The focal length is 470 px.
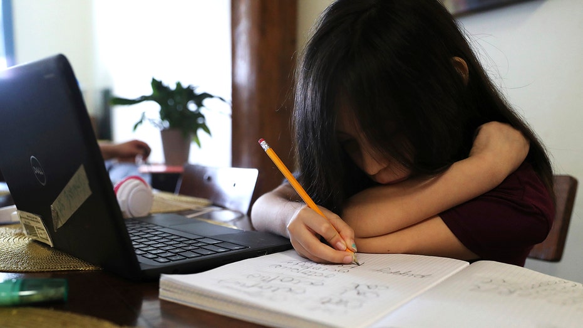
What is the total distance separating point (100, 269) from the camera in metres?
0.51

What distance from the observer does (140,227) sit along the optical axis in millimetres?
747

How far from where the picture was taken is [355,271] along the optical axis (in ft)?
1.55

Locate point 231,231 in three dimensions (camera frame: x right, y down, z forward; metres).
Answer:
(-0.09, 0.10, 0.70)

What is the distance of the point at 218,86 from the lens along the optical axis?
8.77ft

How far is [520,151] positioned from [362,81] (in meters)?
0.23

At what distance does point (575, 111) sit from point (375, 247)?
2.60 ft

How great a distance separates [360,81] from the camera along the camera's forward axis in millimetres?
538

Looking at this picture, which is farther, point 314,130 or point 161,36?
point 161,36

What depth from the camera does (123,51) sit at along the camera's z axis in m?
4.08

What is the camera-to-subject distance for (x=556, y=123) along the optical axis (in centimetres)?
114

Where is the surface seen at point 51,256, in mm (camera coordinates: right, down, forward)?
(-287, 110, 561)

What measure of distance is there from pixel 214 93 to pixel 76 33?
2.73 m

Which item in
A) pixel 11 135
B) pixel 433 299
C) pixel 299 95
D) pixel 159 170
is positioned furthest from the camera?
pixel 159 170

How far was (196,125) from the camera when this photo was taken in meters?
2.53

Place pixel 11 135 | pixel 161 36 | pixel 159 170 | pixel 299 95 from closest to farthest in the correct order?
pixel 11 135 → pixel 299 95 → pixel 159 170 → pixel 161 36

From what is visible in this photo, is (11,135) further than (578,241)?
No

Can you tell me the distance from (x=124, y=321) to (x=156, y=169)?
7.48 ft

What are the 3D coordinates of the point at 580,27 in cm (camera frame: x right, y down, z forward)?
(66, -31, 107)

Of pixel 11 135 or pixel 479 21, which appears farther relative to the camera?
pixel 479 21

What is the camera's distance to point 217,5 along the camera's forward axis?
255cm

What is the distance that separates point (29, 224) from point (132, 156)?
2.13 feet

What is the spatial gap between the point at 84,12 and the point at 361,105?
495 cm
